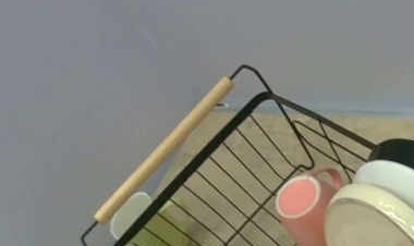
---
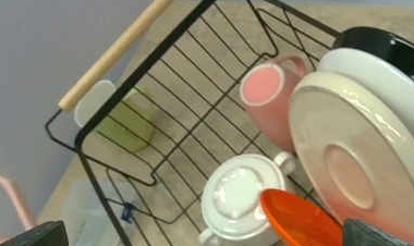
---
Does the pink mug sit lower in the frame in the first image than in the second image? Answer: yes
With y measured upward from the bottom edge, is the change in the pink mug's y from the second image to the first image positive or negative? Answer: negative
